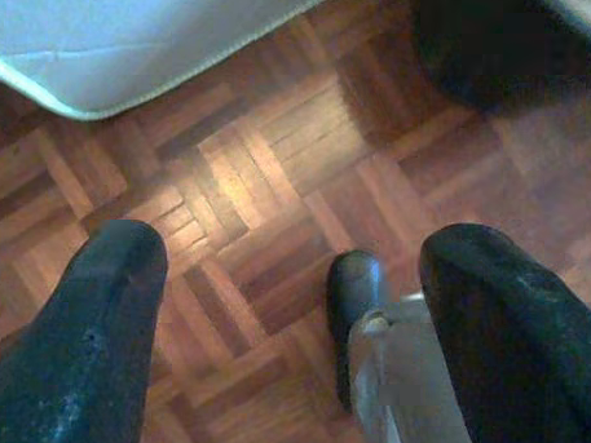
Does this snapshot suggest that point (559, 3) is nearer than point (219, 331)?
Yes

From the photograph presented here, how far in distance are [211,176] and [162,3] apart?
242 millimetres

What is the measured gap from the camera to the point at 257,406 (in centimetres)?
61.2

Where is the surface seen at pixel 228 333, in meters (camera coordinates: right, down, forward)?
(-0.081, 0.135, 0.614)

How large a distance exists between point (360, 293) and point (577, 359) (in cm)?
53.5

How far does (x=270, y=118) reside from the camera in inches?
24.20

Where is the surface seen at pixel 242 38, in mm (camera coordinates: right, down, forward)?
(-61, -206, 583)

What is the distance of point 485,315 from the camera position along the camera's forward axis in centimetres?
7.9

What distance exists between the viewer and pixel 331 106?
619mm

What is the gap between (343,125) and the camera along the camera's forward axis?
2.038ft

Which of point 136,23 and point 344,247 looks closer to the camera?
point 136,23

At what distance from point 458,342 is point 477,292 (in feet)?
0.044

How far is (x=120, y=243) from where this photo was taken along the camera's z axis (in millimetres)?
83

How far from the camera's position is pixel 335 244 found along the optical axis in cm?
62.0

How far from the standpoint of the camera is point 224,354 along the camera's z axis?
2.011 feet

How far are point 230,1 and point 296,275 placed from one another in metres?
0.309

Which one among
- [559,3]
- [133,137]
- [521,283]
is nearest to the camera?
[521,283]

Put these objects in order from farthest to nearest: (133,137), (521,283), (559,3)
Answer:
1. (133,137)
2. (559,3)
3. (521,283)

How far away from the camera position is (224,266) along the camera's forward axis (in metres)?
0.615

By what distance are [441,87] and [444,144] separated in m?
0.067

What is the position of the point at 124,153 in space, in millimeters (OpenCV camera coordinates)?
(-205, -81, 611)

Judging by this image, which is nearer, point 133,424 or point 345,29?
point 133,424

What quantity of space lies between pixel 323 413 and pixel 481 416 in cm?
56.5
